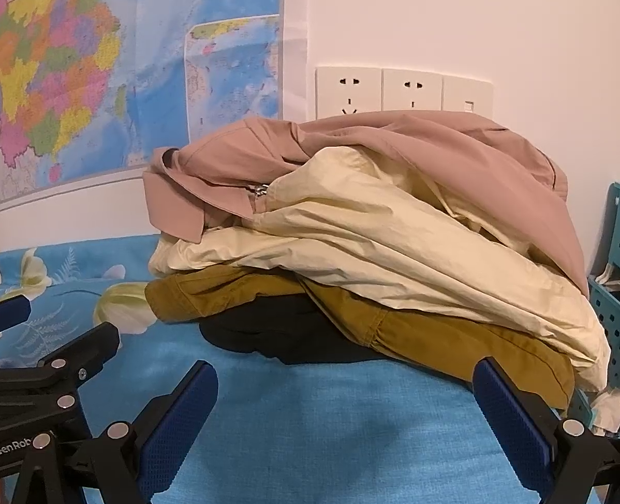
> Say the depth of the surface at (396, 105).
0.369 m
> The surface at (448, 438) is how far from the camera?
0.189 m
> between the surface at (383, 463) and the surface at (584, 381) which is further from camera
the surface at (584, 381)
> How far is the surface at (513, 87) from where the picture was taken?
0.342 m
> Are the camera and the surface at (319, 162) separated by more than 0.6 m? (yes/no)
no
